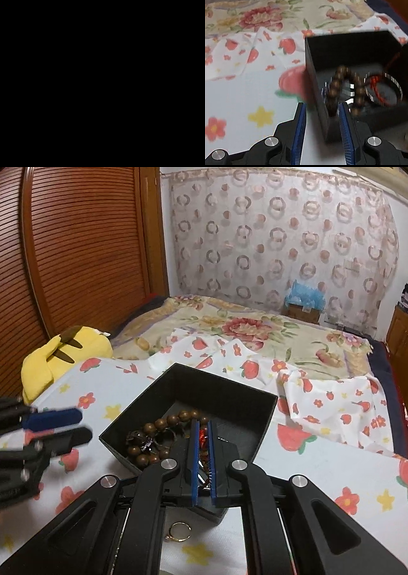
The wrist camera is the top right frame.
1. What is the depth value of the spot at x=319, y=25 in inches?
36.0 inches
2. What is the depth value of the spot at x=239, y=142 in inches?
7.5 inches
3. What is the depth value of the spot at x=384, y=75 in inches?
9.4 inches
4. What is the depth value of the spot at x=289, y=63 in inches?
26.5 inches
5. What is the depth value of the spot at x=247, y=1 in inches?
44.6 inches
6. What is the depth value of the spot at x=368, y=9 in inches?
40.8 inches
